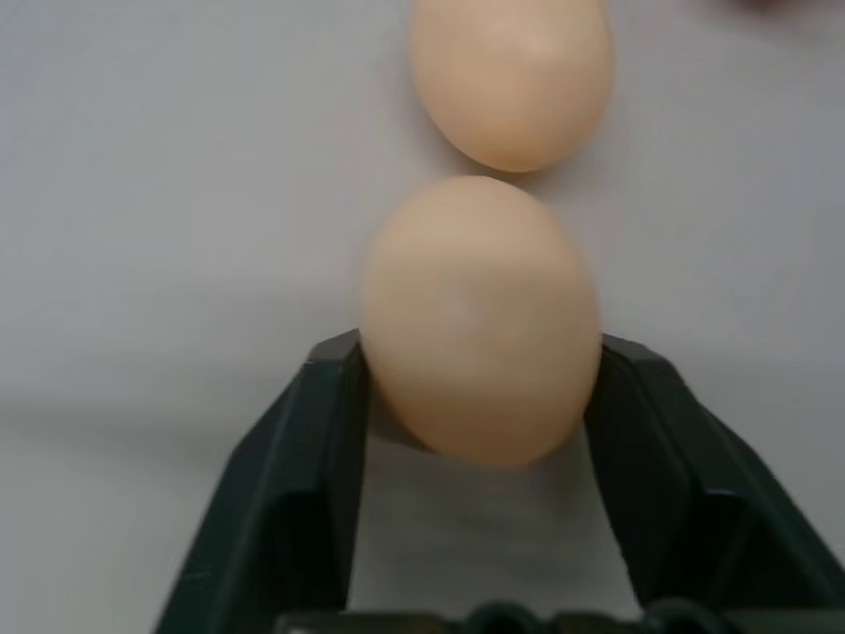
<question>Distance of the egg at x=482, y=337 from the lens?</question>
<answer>About 7.4 centimeters from the camera.</answer>
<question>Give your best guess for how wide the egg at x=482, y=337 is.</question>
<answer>Maybe 3.8 centimeters.</answer>
